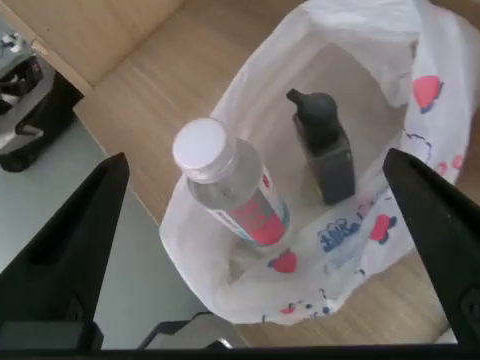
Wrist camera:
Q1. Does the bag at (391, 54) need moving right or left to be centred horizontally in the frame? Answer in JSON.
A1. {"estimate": "left"}

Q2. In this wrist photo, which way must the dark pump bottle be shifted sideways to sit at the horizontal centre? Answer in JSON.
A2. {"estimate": "left"}

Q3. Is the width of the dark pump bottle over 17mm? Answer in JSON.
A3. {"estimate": true}

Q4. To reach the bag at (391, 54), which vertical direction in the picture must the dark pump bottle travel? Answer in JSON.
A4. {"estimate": "up"}

